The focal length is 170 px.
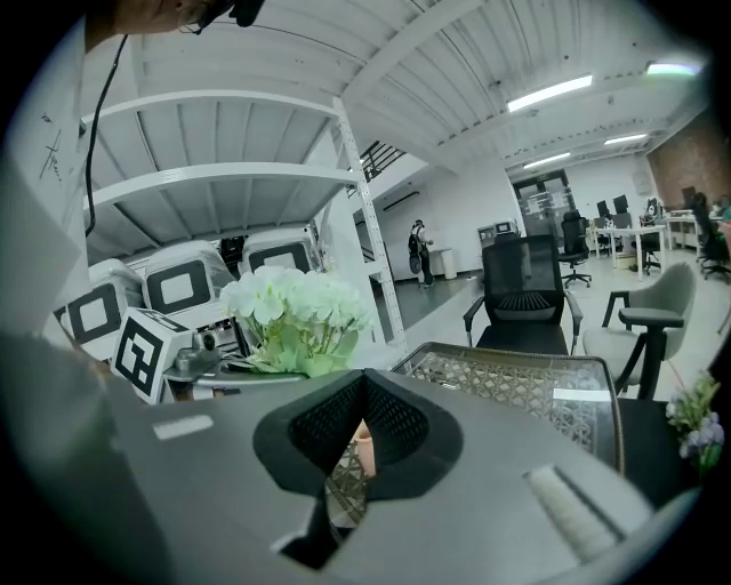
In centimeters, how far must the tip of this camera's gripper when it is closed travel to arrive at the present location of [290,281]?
8.9

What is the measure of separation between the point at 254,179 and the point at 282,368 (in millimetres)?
673

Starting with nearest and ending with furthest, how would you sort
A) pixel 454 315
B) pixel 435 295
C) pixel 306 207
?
pixel 306 207 < pixel 454 315 < pixel 435 295

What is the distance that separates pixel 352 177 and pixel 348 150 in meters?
0.176

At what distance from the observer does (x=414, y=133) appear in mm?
2000

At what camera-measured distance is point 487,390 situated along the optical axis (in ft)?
1.155

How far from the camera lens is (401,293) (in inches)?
144.61

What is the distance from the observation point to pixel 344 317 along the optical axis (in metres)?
0.149

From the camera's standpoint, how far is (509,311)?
2.966ft

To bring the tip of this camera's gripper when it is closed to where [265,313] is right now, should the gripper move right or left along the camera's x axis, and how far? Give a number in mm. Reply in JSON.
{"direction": "left", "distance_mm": 74}

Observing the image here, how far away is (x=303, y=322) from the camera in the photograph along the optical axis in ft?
0.476

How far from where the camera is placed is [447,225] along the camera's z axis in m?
3.810

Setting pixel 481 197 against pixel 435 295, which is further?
pixel 481 197

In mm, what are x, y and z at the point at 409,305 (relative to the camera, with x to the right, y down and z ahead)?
(638, 275, 2586)

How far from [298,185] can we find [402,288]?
3659 millimetres

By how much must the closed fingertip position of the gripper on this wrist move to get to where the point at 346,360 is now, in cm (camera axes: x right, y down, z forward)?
(-1.5, 2.2, 6.1)

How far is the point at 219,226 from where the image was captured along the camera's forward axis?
727mm

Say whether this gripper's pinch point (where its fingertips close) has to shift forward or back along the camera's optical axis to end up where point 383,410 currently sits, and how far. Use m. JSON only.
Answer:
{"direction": "back", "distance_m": 0.027}

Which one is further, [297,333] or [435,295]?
[435,295]

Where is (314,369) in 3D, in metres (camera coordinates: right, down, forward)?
(-0.053, 0.082, 0.158)

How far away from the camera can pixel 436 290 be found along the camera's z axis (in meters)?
3.090

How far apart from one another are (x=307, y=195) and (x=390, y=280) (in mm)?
583

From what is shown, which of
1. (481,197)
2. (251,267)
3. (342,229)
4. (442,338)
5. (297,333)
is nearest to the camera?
(297,333)

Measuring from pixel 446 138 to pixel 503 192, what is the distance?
5.875 feet

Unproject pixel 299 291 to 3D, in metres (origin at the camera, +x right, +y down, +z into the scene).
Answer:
(-0.057, 0.004, 0.139)

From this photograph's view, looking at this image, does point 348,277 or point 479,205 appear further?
point 479,205

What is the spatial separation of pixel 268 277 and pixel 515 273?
1.231m
